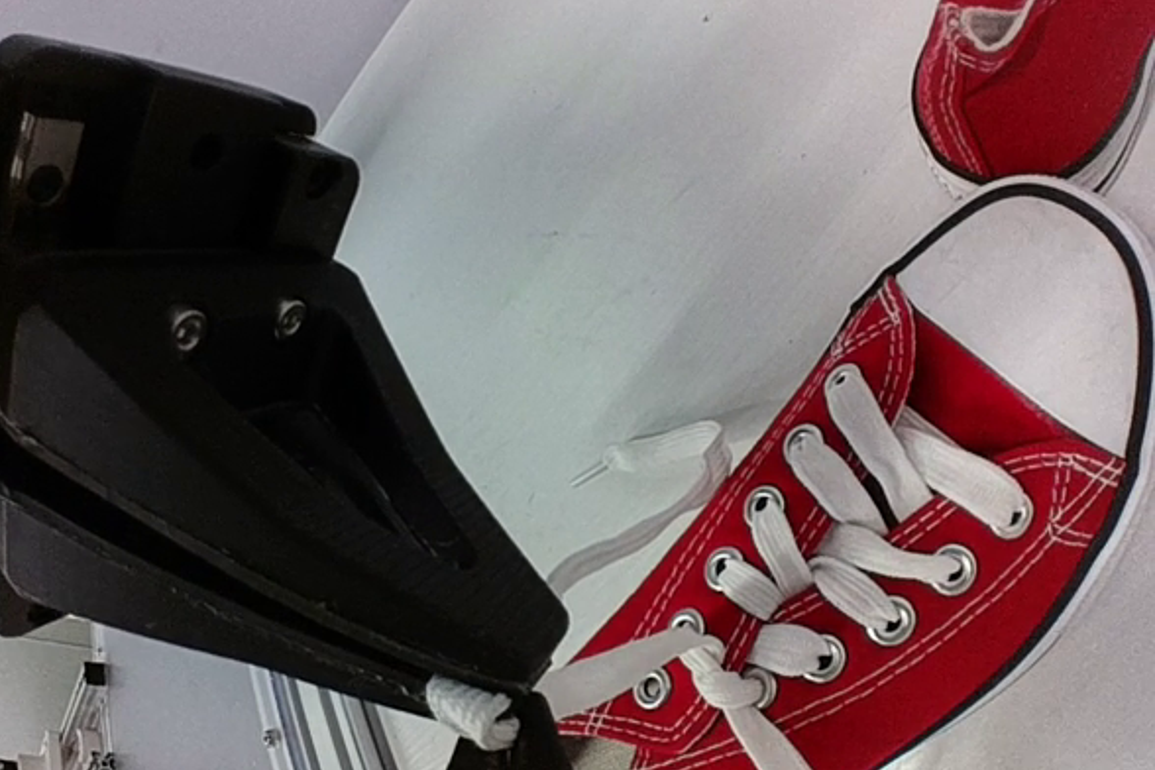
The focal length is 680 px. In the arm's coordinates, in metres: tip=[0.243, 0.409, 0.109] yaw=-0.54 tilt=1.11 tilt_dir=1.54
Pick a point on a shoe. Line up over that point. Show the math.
Shoe: at (894, 550)
Spot straight below the gripper: (577, 709)
Gap right in the picture ~ 0.043 m
Gap up in the picture ~ 0.023 m
Picture right, in the arm's axes = (cos(yaw), sin(yaw)) = (cos(-0.54), sin(-0.54)) = (0.858, -0.514)
Picture up, in the arm's axes = (-sin(yaw), cos(yaw)) = (0.514, 0.858)
Move = gap right * picture right + gap up * picture up = 0.043 * (0.858, -0.514) + 0.023 * (0.514, 0.858) = (0.049, -0.002) m
New position = tip + move = (0.243, 0.409) + (0.049, -0.002) = (0.292, 0.407) m
Length of the move = sqrt(0.049**2 + (-0.002)**2) = 0.049 m
Lined up before moving (within 0.02 m)? 0.049 >= 0.02, so no
